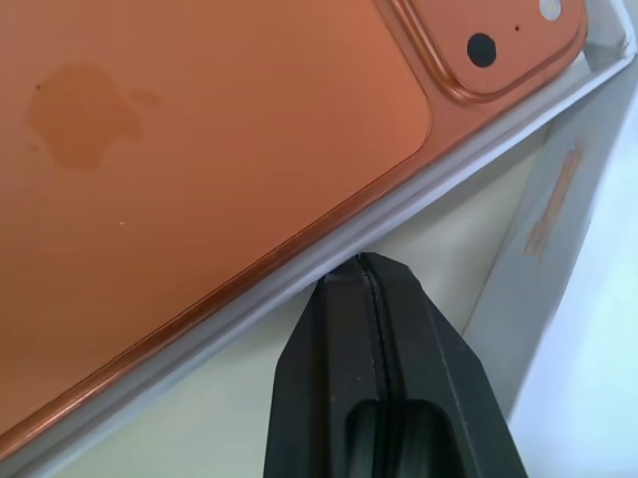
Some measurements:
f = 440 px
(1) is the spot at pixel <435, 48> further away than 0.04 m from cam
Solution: Yes.
